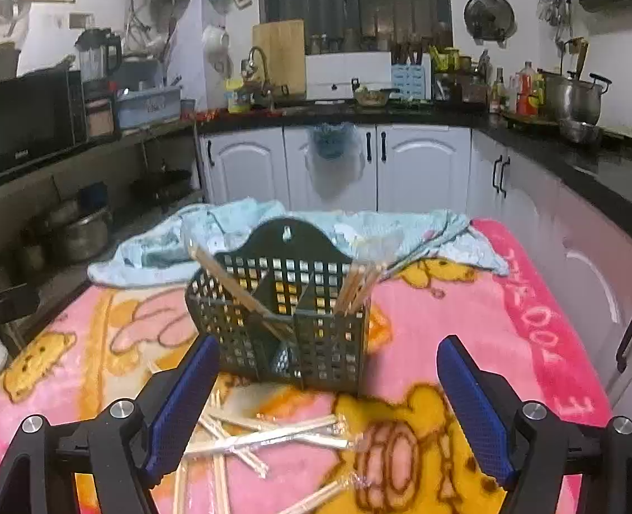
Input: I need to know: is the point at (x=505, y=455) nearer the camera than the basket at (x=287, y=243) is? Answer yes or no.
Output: yes
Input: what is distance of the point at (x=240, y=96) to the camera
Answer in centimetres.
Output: I'd estimate 183.8 centimetres.
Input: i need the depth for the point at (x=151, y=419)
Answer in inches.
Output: Approximately 2.9 inches.
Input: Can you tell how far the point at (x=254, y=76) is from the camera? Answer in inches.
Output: The depth is 67.0 inches.
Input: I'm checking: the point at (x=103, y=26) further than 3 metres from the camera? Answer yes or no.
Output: no
